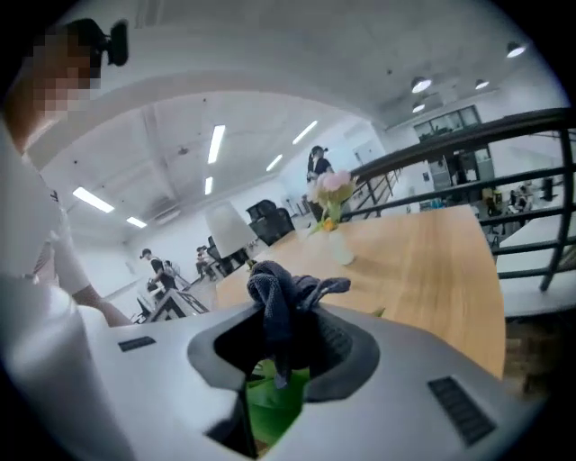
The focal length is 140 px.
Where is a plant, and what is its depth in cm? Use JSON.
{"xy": [335, 187], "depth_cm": 32.1}
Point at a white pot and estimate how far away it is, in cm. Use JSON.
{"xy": [340, 252], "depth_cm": 40.3}
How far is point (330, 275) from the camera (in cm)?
40.4
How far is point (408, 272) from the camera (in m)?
0.25
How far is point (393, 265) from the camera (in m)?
0.30
